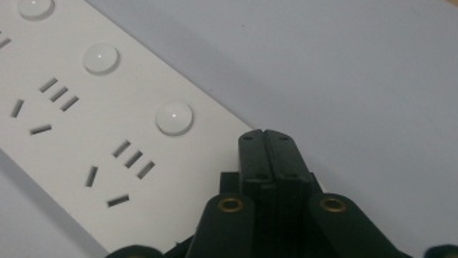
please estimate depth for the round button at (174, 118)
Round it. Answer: Approx. 12 centimetres
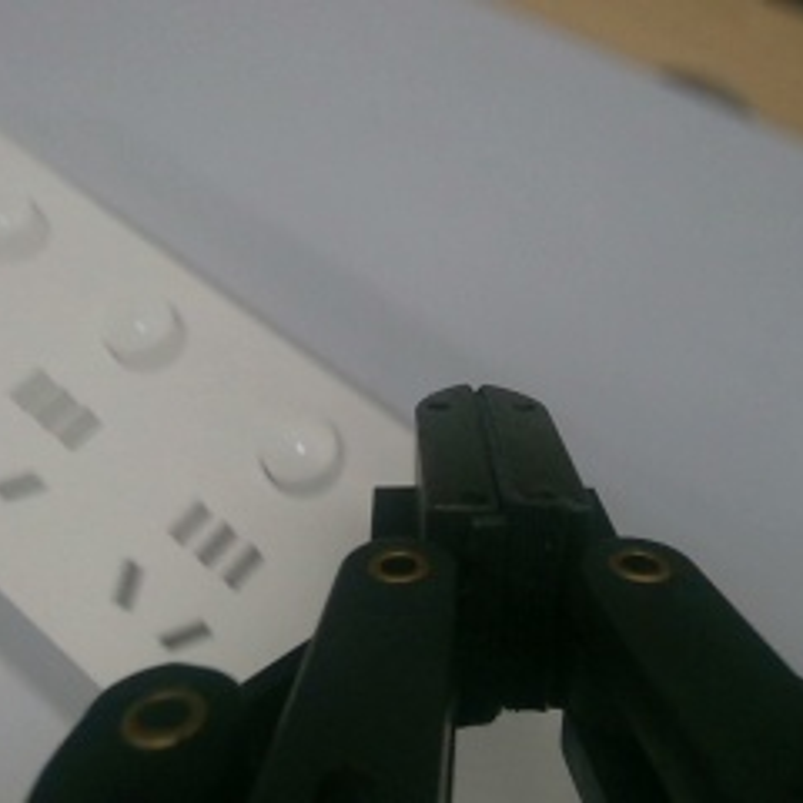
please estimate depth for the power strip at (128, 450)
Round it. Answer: Approx. 13 centimetres
